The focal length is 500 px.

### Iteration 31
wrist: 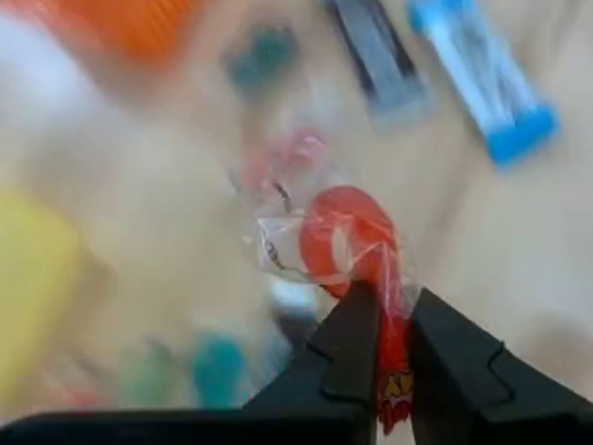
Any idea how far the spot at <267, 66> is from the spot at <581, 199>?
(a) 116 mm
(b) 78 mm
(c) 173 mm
c
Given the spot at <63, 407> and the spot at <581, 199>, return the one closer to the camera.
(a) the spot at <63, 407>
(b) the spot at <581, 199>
b

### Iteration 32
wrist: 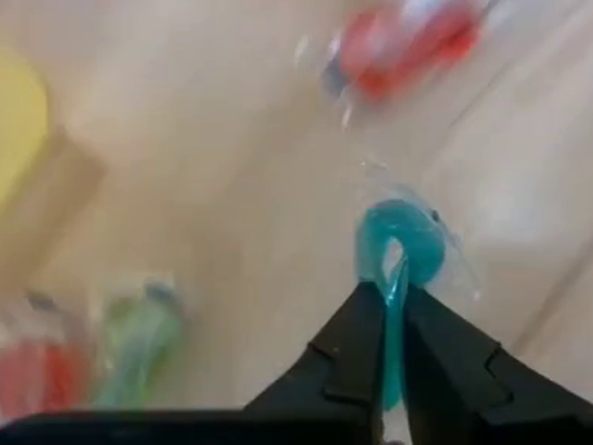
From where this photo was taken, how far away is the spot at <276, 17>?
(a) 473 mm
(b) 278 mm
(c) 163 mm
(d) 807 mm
c
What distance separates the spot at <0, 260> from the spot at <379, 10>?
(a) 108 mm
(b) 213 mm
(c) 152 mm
c
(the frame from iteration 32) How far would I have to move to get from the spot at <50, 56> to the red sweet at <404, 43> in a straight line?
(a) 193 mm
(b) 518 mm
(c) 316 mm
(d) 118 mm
d

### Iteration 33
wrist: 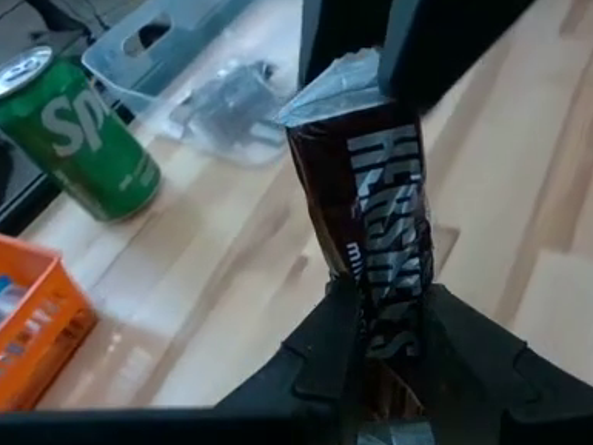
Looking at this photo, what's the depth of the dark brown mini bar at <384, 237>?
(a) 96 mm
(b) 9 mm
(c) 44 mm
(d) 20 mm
a
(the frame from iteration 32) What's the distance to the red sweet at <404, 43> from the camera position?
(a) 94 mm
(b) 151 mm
b

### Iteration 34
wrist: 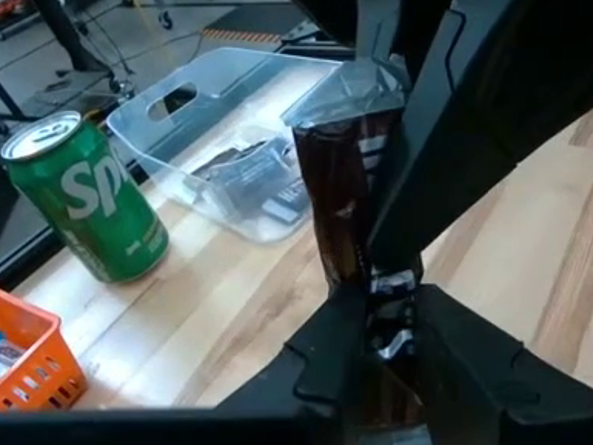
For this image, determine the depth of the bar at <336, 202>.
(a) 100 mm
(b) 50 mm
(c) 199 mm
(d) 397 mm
a
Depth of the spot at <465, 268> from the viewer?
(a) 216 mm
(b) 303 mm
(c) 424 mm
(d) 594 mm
b
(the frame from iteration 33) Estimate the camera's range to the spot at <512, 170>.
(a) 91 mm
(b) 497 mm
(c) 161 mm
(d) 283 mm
d
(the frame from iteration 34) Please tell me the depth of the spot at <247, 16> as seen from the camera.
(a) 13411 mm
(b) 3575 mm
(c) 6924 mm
b
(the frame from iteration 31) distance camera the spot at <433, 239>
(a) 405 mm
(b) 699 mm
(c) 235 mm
c
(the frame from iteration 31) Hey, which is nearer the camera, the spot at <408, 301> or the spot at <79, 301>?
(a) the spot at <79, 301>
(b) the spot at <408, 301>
b
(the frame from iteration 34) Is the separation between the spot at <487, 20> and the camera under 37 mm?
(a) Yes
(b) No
b
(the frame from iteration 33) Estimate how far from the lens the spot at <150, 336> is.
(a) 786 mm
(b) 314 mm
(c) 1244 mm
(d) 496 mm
b
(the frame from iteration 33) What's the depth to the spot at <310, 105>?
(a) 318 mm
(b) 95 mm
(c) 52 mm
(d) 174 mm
b
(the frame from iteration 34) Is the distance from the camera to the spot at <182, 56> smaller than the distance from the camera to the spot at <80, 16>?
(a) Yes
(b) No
a
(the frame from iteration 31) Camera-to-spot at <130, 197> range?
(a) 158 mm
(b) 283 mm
b
